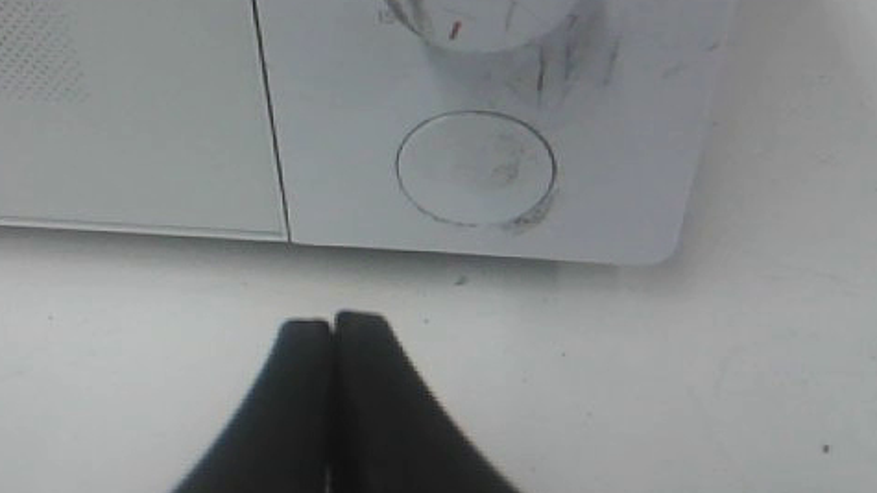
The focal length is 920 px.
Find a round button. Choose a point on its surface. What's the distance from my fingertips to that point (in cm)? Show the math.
Where the fingertips would meet: pixel (330, 383), depth ≈ 12.0 cm
Round button: pixel (473, 168), depth ≈ 21.1 cm
Ahead = object depth - fingertip depth = 21.1 - 12.0 = 9.1 cm
Right of the fingertips ≈ 3.3 cm
Down from the fingertips ≈ -2.5 cm
Straight-line distance = √(ahead² + right² + down²) = √(9.1² + 3.3² + (-2.5)²) = 10.0 cm
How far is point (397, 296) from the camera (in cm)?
24.6
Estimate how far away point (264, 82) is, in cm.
20.5
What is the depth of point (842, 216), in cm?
26.0
